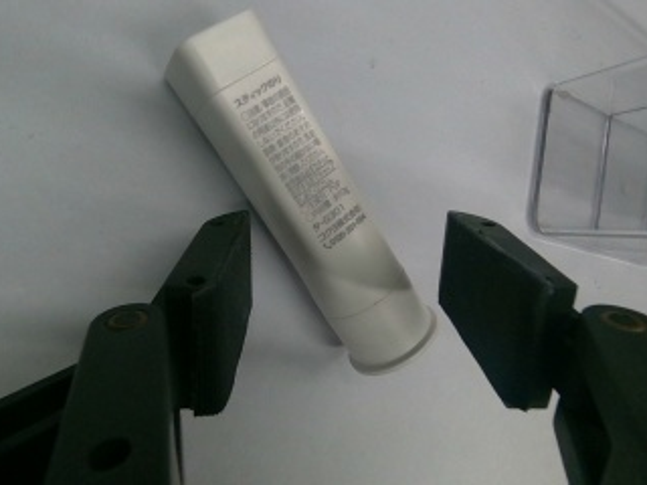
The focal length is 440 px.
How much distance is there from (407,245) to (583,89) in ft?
0.326

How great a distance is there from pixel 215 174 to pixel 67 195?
0.033 metres

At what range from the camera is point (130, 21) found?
0.327ft

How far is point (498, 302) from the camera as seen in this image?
0.084m

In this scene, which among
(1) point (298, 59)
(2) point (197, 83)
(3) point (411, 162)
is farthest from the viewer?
(3) point (411, 162)

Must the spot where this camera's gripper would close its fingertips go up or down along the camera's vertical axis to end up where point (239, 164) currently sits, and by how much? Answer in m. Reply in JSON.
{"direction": "up", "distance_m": 0.020}

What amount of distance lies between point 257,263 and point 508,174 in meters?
0.102

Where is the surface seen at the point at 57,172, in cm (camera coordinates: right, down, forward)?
(-5.8, -1.5, 9.4)

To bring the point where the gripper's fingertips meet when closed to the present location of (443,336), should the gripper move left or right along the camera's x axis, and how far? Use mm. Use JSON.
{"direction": "right", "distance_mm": 32}

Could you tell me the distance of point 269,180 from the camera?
98 millimetres

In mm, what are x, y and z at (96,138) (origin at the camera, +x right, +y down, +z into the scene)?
(-51, -23, 97)

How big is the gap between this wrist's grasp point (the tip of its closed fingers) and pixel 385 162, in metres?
0.037

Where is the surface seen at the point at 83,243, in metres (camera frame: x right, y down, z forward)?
(-0.053, 0.000, 0.097)

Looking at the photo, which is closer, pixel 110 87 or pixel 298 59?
pixel 110 87

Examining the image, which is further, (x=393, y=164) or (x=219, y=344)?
(x=393, y=164)

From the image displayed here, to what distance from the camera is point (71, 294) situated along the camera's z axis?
9.6cm

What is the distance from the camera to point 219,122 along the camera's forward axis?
0.316 feet

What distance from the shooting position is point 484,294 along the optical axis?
0.089 metres

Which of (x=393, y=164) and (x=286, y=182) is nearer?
(x=286, y=182)

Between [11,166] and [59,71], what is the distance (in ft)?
0.075

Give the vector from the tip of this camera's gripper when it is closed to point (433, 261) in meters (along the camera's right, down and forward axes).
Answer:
(0.028, 0.004, 0.034)

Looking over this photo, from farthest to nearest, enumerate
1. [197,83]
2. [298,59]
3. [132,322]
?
[298,59] > [197,83] > [132,322]

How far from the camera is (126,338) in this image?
0.199 ft

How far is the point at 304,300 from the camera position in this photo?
124 mm

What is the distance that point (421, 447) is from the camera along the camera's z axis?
14.6cm

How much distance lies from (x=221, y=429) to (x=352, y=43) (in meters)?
0.113

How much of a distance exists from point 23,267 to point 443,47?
5.35 inches
